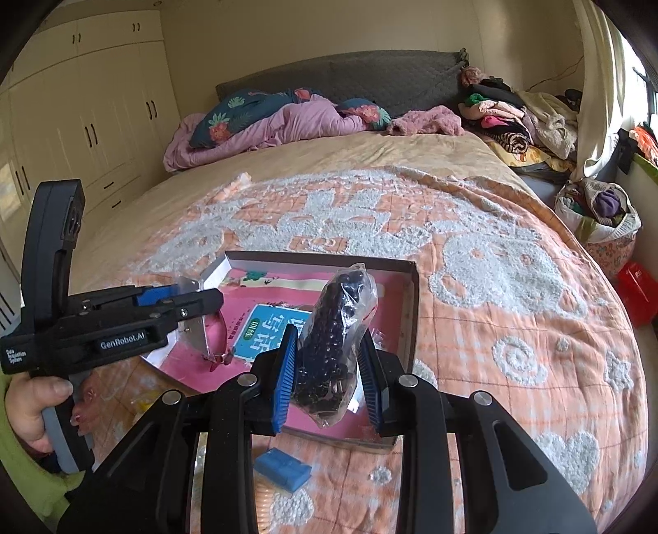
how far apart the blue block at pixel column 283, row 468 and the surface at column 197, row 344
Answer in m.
0.126

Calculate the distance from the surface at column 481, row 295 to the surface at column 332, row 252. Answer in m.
0.240

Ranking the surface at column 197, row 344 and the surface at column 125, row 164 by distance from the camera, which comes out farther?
surface at column 125, row 164

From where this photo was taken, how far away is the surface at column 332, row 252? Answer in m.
0.410

